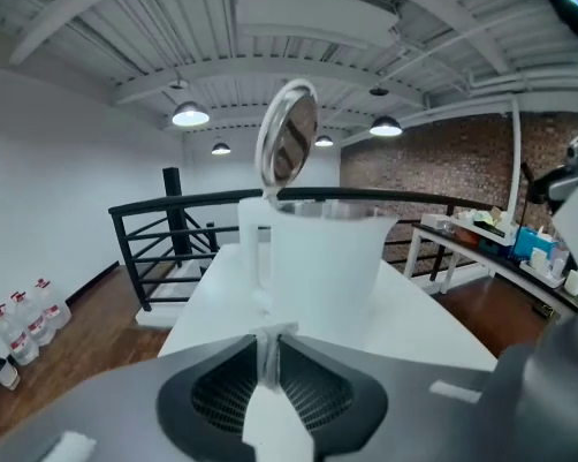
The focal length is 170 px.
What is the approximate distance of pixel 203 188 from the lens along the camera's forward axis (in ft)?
19.902

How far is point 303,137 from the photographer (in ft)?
0.644

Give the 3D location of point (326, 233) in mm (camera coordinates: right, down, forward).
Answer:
(34, 2, 158)

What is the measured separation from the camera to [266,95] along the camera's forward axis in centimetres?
352.7

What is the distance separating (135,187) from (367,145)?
622.6 cm

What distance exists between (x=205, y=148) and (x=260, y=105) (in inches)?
111.35

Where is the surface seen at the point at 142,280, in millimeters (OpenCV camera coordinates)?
(-1146, 368, 1044)

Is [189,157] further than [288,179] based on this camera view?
Yes

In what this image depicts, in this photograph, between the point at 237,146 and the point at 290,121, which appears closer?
the point at 290,121

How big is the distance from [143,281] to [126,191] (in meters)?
2.514

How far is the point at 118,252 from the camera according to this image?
215.7 centimetres

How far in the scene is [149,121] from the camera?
2.985 metres

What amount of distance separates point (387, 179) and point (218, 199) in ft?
15.711

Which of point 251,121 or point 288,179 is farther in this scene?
point 251,121

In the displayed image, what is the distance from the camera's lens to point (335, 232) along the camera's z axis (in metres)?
0.156

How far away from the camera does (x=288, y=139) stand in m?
0.173

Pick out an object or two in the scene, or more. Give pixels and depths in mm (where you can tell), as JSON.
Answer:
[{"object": "raised lid", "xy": [288, 145], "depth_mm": 179}, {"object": "teapot", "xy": [319, 266]}]

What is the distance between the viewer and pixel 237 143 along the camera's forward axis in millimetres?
5882
